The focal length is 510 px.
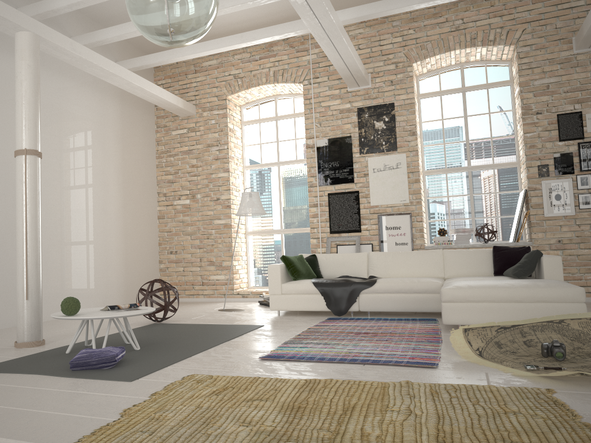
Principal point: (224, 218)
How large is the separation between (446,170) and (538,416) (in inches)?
264

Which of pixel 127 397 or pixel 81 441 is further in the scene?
pixel 127 397

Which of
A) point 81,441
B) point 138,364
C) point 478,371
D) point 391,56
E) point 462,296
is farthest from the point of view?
point 391,56

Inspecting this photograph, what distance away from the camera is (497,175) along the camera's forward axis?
8.16m

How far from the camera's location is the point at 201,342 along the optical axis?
476 cm

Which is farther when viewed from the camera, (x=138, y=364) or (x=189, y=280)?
(x=189, y=280)

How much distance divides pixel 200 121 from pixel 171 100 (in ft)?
3.10

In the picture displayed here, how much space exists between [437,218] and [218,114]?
13.9 feet

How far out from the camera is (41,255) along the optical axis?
5074 millimetres

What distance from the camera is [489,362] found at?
3.49m

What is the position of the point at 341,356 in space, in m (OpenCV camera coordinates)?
(0.88, 1.04, 3.88)

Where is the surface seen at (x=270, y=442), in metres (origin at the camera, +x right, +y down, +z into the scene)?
(0.19, 0.93, 2.14)

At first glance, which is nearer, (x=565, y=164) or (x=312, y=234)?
(x=565, y=164)

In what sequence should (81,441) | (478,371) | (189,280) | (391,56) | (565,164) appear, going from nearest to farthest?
(81,441), (478,371), (565,164), (391,56), (189,280)

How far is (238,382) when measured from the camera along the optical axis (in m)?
3.20

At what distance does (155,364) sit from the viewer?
12.6 feet

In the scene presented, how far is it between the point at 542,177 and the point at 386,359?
515 cm

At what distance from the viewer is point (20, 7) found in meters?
6.95

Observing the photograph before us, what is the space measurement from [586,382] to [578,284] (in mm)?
5017

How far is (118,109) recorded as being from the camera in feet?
29.5

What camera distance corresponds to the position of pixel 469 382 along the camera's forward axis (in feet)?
9.85

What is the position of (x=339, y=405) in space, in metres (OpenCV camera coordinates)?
(0.59, 0.95, 2.63)

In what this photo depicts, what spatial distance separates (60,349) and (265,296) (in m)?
3.93
